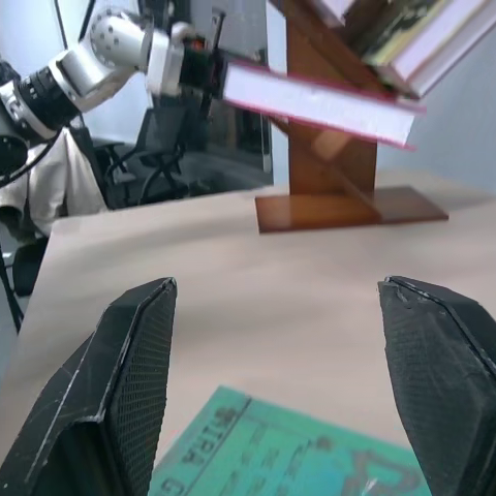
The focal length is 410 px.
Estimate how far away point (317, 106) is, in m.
0.39
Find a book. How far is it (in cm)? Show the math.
Pixel: (372, 118)
Edges: (225, 79), (410, 126)
Size in pixels = √((410 − 225)² + (126 − 79)²) = 191 px
Real size ≈ 18.2 cm
Distance from the camera = focal length × real size ÷ size in pixels = 410 × 18.2 ÷ 191 = 39.1 cm
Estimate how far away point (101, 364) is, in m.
0.07
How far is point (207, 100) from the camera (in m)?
0.43
